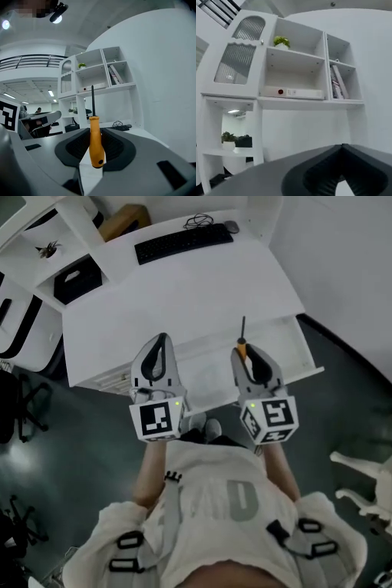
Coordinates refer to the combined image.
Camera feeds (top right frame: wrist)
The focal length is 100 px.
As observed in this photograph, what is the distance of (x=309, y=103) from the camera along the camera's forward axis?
1.888 feet

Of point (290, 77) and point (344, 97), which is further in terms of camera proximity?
point (290, 77)

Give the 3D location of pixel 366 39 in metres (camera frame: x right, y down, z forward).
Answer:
(0.753, -0.693, 0.859)

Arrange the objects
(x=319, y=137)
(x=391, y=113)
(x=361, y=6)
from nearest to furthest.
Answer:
(x=391, y=113)
(x=319, y=137)
(x=361, y=6)

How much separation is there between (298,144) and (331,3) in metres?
4.614

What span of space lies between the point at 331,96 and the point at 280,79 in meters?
0.410

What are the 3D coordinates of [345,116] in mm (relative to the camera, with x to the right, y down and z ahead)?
(468, 187, 882)

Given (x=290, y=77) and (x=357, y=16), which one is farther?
(x=357, y=16)

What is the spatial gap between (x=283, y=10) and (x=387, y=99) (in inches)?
159.88

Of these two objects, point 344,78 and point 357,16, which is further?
point 357,16

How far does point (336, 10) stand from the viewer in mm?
1342

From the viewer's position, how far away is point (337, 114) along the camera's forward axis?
940 millimetres

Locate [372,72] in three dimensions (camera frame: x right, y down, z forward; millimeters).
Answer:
(693, -240, 730)

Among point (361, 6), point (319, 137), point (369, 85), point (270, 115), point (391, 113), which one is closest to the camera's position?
point (391, 113)

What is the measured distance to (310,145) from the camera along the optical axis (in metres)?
1.029

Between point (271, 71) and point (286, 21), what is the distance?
38.9cm

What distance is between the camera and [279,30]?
79.3 cm

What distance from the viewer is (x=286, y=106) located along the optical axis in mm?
654

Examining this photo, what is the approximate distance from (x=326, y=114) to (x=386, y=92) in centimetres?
61.0

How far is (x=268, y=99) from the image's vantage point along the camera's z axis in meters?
0.533

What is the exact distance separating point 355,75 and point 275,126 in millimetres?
1107

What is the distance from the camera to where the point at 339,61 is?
93.5cm

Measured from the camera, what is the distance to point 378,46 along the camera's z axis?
2.482ft
